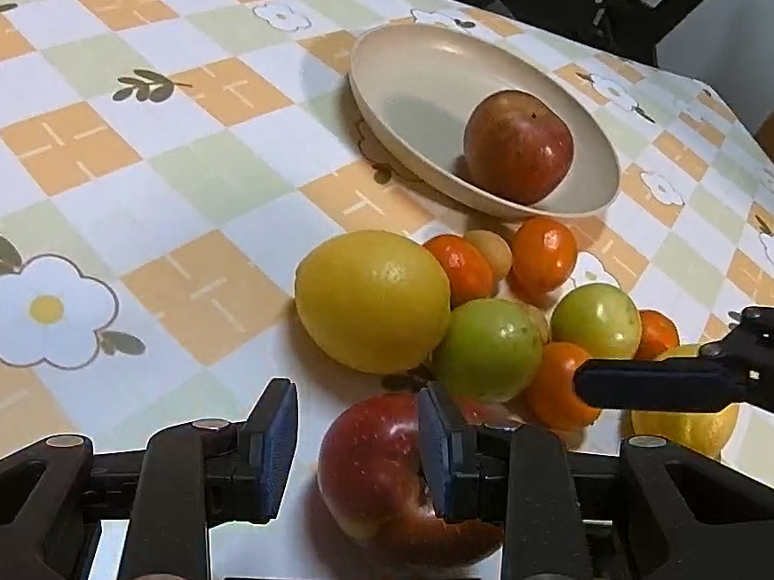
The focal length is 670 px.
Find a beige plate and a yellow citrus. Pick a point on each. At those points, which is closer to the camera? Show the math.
Beige plate: pixel (413, 66), depth ≈ 45.1 cm
Yellow citrus: pixel (373, 301), depth ≈ 24.3 cm
Comparison: 24.3 < 45.1
Answer: yellow citrus
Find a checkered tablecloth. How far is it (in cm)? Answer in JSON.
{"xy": [13, 137], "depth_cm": 29.4}
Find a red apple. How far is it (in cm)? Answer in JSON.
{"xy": [377, 483], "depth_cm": 18.0}
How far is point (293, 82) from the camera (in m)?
0.41
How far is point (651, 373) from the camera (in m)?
0.20
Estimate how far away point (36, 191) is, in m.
0.28
